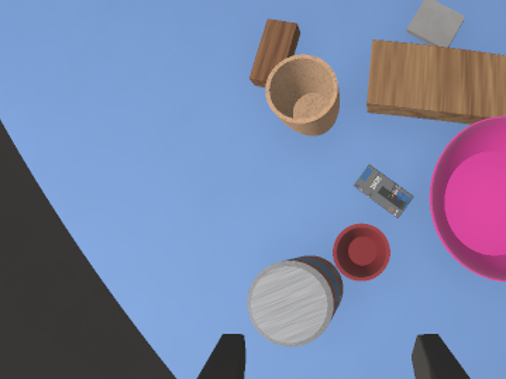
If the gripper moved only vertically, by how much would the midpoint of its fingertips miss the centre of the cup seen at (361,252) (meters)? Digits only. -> 0.023
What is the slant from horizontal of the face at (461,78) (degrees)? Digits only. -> 0
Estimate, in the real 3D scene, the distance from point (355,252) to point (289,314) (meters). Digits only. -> 0.135
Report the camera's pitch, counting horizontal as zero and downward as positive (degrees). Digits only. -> 74
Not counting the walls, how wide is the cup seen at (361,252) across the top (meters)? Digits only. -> 0.044
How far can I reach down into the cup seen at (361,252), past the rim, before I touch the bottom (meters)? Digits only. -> 0.050
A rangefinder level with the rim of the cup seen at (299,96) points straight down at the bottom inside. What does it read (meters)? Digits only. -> 0.080
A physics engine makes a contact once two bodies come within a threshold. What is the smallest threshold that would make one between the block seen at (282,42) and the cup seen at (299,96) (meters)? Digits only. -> 0.012
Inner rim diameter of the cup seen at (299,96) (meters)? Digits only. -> 0.055
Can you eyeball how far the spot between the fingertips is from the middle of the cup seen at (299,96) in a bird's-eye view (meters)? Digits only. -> 0.169
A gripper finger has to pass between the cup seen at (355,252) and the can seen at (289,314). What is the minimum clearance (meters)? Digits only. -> 0.006
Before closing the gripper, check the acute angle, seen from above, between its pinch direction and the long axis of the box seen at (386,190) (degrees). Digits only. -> 36
